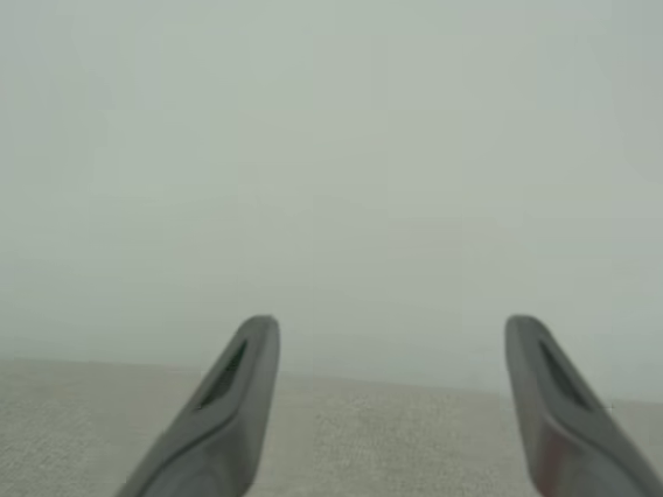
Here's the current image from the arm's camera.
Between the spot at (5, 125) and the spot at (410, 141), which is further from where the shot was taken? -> The spot at (5, 125)
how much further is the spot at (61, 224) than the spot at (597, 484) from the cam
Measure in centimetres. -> Approx. 66.9 centimeters
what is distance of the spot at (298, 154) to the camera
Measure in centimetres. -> Approx. 63.6 centimeters
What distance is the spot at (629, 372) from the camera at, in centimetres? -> Approx. 60.6 centimeters
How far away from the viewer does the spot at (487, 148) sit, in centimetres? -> Approx. 58.2 centimeters
